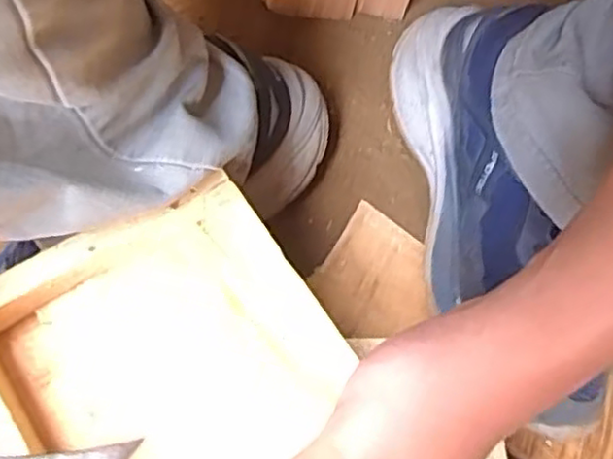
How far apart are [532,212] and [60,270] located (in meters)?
0.274

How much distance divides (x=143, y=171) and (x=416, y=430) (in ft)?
0.528

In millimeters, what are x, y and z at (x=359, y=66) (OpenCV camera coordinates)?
(38, -121, 497)

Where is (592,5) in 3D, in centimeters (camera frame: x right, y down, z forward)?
(16.4, -13.0, 40.0)

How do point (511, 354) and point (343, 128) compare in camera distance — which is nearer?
point (511, 354)

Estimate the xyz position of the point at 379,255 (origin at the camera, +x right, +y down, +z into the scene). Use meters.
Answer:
(0.048, 0.017, 0.456)

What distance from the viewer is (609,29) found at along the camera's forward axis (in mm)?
388

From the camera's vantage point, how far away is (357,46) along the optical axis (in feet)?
1.656

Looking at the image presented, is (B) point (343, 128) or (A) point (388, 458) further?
(B) point (343, 128)

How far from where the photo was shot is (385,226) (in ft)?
1.526

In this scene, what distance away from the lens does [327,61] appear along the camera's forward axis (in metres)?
0.498

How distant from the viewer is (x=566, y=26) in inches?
15.39

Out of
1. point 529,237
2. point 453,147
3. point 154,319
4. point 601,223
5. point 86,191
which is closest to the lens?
point 601,223

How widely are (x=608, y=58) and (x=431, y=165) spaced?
129 mm

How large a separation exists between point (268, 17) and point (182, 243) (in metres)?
0.240

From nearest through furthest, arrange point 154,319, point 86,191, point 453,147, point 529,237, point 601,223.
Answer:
point 601,223 → point 86,191 → point 154,319 → point 529,237 → point 453,147

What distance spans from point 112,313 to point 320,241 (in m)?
0.166

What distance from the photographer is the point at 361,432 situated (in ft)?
0.786

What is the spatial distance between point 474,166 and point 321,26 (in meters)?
0.170

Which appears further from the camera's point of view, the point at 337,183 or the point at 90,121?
the point at 337,183

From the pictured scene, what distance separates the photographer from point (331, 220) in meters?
0.456

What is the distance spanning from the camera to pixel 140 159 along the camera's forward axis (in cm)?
30.2

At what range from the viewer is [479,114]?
422 millimetres
